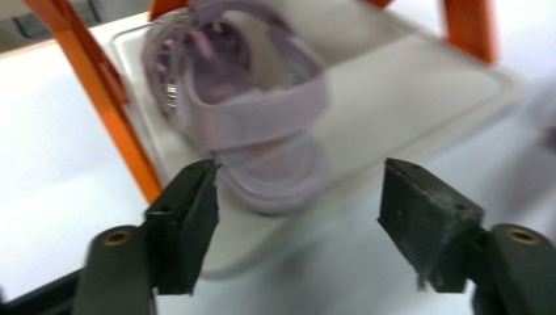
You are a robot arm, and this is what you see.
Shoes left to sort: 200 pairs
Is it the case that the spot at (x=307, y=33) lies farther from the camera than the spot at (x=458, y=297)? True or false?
True

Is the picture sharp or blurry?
The picture is rather blurry, especially toward the right side.

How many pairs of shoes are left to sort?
There are 200 pairs of shoes left to sort.

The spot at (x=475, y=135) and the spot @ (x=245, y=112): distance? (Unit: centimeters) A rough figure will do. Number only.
16

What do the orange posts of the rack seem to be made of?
They look like painted metal or plastic.

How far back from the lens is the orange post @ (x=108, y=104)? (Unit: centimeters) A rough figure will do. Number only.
12

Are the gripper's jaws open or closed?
The gripper's jaws are open, with a clear gap between them.

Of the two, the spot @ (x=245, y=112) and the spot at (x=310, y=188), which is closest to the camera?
spot @ (x=245, y=112)

